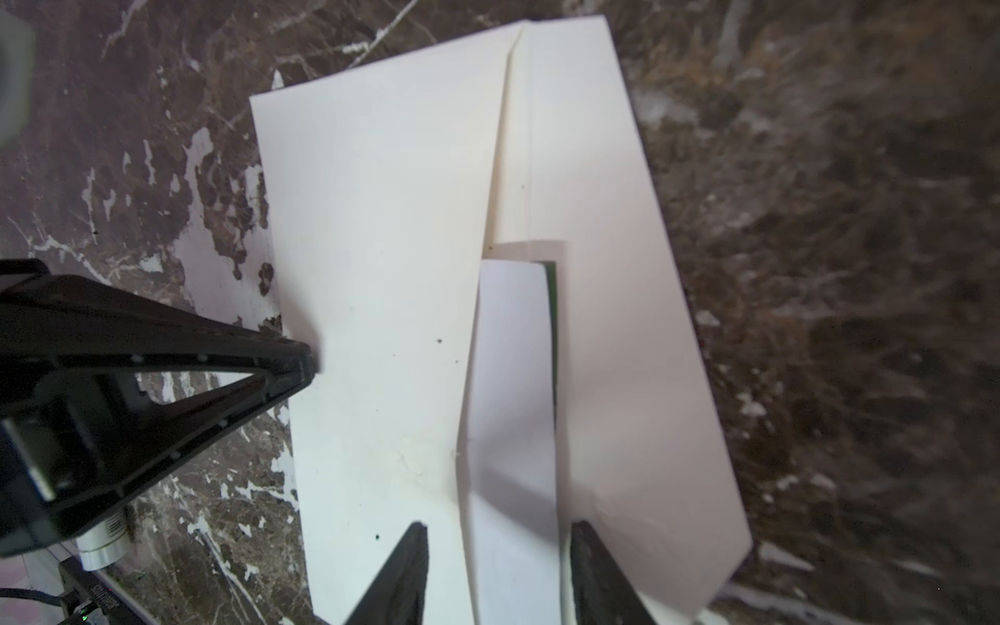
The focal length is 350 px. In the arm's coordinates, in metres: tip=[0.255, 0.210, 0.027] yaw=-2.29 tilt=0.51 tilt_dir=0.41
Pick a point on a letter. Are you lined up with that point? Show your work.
Letter: at (511, 379)
Spot straight below the gripper: (514, 478)
Gap right in the picture: about -0.002 m
Gap up in the picture: about 0.030 m
Picture right, in the arm's axes = (cos(yaw), sin(yaw)) = (cos(-2.29), sin(-2.29)) = (-0.659, -0.752)
Picture up, in the arm's axes = (-sin(yaw), cos(yaw)) = (0.752, -0.659)
Move = gap right * picture right + gap up * picture up = -0.002 * (-0.659, -0.752) + 0.030 * (0.752, -0.659) = (0.024, -0.018) m
New position = tip + move = (0.255, 0.210) + (0.024, -0.018) = (0.279, 0.192) m
Distance to move = sqrt(0.024^2 + (-0.018)^2) = 0.030 m
Lined up (within 0.02 m)? 0.030 >= 0.02, so no
